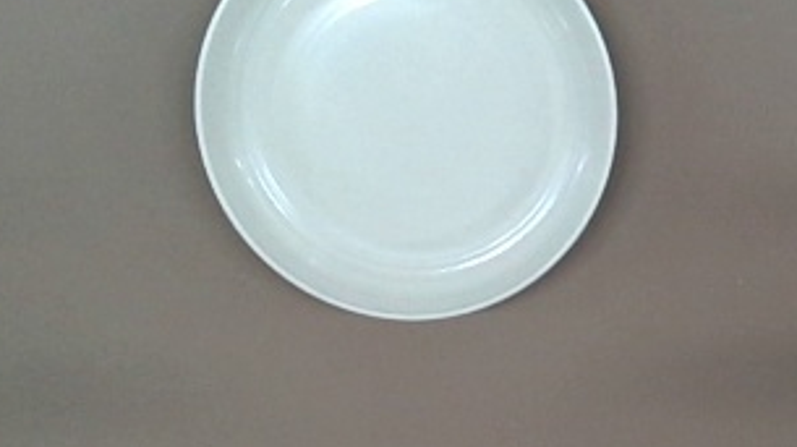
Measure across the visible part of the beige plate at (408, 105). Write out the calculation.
Physical size: about 20.0 cm
Opposite edges: (194, 111), (618, 111)
Apparent size = 618 - 194 = 424 px
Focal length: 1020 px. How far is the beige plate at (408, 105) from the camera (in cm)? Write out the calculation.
Depth = focal length * physical size / apparent size = 1020 * 20.0 / 424 = 48.1 cm
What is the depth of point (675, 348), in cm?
54.6
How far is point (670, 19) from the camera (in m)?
0.491
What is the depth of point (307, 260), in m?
0.508
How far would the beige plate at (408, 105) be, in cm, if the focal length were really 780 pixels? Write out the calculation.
Depth = focal length * physical size / apparent size = 780 * 20.0 / 424 = 36.8 cm
